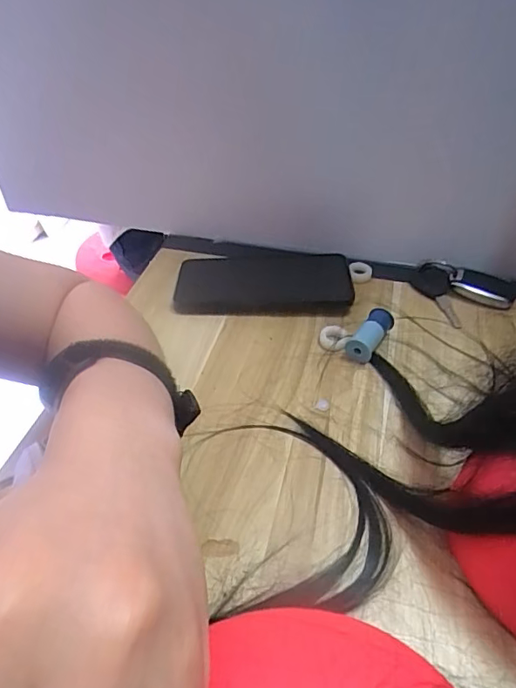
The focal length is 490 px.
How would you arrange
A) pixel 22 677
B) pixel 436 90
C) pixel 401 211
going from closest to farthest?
pixel 22 677
pixel 436 90
pixel 401 211

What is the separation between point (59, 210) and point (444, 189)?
1.407ft

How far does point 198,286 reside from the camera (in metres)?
0.46

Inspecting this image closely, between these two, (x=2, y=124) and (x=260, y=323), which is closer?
(x=260, y=323)

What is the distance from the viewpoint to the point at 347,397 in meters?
0.37

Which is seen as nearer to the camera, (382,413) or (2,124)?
(382,413)

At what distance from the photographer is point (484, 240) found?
0.42 meters

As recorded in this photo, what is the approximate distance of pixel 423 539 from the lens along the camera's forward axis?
0.942 feet

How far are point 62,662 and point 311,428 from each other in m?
0.27

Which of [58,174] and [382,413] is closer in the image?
[382,413]

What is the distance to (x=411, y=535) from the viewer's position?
0.29 meters

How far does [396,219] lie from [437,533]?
229mm

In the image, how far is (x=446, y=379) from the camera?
1.251 feet

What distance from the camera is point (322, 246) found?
474 mm

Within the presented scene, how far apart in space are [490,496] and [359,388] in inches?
5.61

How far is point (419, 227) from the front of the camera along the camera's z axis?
395mm

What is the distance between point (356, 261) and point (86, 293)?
27.4cm

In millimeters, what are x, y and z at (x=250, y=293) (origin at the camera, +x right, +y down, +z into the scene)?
(-7, -46, 457)

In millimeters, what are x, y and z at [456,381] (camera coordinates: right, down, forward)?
(151, 28, 378)

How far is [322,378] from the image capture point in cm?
38.1

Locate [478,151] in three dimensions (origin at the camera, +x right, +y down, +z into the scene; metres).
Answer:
(0.128, -0.112, 0.287)

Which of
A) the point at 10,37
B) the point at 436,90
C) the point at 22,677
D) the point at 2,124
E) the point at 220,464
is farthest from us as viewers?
the point at 2,124

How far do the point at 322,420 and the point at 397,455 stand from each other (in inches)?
2.25
